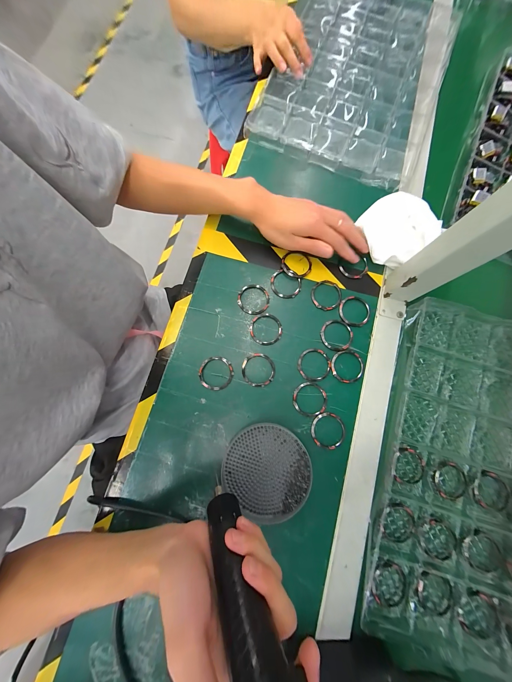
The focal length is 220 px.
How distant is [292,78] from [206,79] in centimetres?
43.0

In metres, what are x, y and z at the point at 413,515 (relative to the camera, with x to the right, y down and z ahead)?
(0.208, 0.231, 0.295)

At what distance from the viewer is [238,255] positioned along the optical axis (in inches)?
13.97

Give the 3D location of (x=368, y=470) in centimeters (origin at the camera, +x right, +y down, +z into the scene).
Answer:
(15.4, 17.7, 30.4)

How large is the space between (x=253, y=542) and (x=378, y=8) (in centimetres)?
96.1

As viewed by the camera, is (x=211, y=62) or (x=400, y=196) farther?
(x=211, y=62)

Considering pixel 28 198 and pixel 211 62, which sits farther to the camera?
pixel 211 62

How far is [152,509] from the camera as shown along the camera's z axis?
0.284 metres

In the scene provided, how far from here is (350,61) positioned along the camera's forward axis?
0.439 m

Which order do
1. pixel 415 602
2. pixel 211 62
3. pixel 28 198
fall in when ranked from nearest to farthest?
pixel 28 198 < pixel 415 602 < pixel 211 62

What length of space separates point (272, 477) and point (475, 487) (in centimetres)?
28.3

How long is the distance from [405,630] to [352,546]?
9.4 cm

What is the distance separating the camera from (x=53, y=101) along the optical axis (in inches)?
8.69

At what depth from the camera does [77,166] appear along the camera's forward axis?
9.70 inches

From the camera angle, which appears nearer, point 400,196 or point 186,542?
point 186,542

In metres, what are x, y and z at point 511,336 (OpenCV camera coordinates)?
(0.391, -0.007, 0.341)

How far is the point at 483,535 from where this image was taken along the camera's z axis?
297 millimetres

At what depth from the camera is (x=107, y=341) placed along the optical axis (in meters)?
0.365

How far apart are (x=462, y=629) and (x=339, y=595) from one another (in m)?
0.153

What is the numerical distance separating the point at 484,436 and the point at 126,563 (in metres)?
0.465

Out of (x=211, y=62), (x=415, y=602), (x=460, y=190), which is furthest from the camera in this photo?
(x=211, y=62)

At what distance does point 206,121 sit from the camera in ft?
2.520

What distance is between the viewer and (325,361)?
1.069ft
